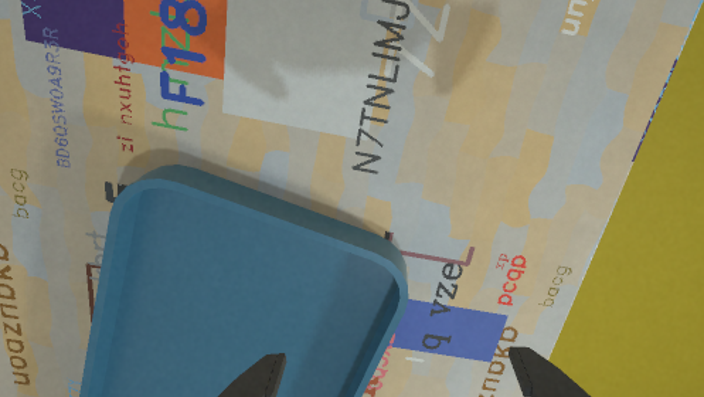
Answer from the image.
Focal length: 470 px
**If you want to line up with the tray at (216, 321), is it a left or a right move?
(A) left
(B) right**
A

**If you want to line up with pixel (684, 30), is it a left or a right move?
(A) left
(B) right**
B

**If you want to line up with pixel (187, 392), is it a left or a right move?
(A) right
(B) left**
B

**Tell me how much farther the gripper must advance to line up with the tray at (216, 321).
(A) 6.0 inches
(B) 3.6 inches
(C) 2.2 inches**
A

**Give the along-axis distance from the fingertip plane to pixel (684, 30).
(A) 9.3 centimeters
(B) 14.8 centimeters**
B

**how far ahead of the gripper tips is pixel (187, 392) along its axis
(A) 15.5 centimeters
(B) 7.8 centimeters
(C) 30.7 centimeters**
A

